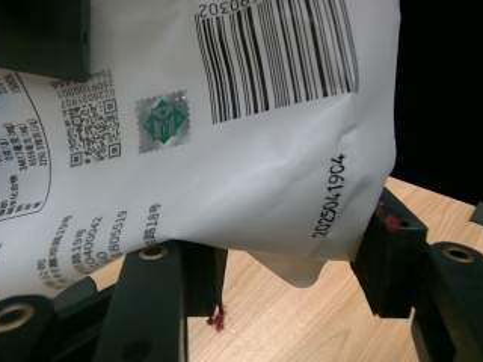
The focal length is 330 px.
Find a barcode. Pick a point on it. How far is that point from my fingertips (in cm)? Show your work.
Where the fingertips would meet: pixel (281, 203), depth ≈ 11.4 cm
Barcode: pixel (278, 50), depth ≈ 6.1 cm
Forward = object depth - fingertip depth = 6.1 - 11.4 = -5.3 cm
Right of the fingertips ≈ -0.5 cm
Down from the fingertips ≈ -3.2 cm
Distance = sqrt(forward^2 + right^2 + down^2) = sqrt((-5.3)^2 + (-0.5)^2 + (-3.2)^2) = 6.2 cm
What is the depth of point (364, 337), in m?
0.21
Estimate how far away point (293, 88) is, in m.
0.06
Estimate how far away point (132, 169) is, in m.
0.07
